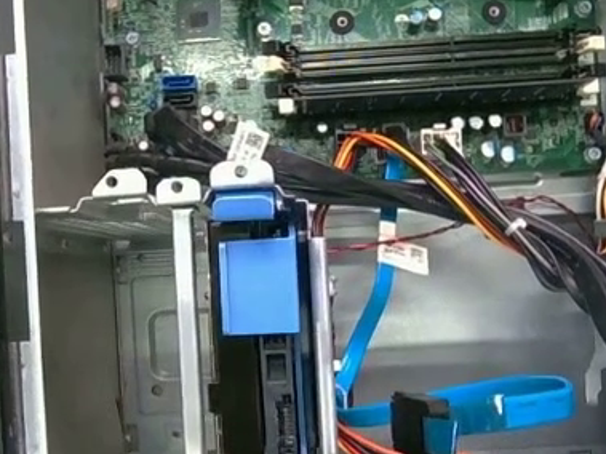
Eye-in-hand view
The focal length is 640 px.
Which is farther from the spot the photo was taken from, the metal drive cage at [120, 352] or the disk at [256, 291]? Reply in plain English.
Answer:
Depth comparison of the metal drive cage at [120, 352] and the disk at [256, 291]: the farther is the metal drive cage.
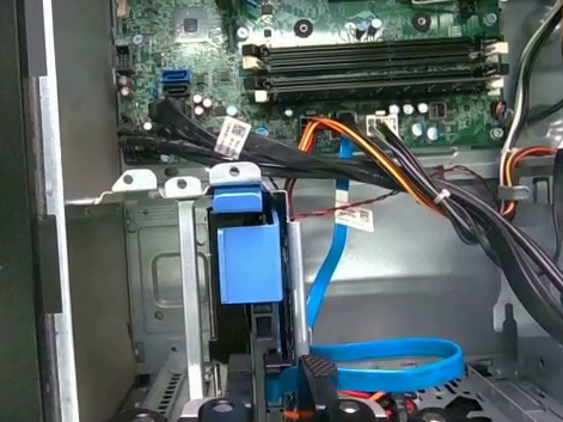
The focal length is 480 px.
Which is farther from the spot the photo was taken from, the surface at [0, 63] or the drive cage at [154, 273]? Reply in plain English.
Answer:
Depth comparison of the surface at [0, 63] and the drive cage at [154, 273]: the farther is the drive cage at [154, 273].
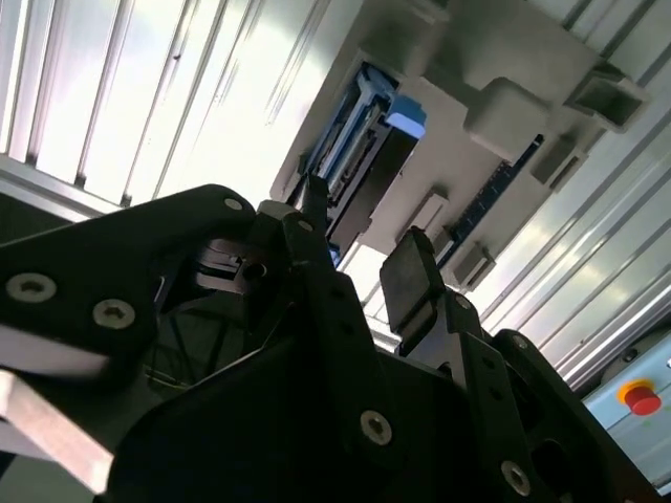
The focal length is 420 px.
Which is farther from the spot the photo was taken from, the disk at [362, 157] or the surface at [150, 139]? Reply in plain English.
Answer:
Depth comparison of the disk at [362, 157] and the surface at [150, 139]: the farther is the surface at [150, 139].
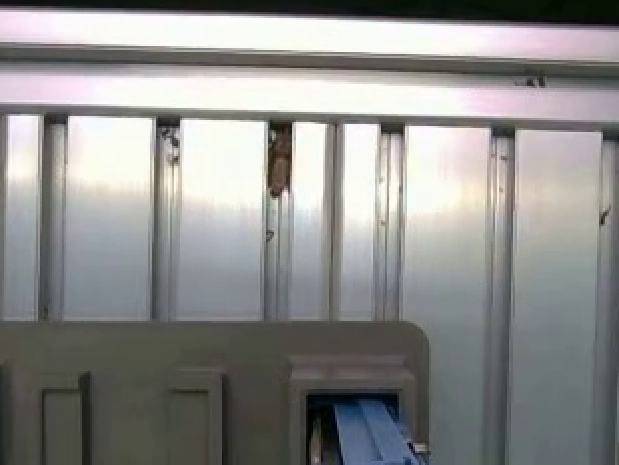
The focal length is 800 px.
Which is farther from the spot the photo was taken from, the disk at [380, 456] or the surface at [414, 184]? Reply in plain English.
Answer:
Depth comparison of the disk at [380, 456] and the surface at [414, 184]: the farther is the surface at [414, 184].
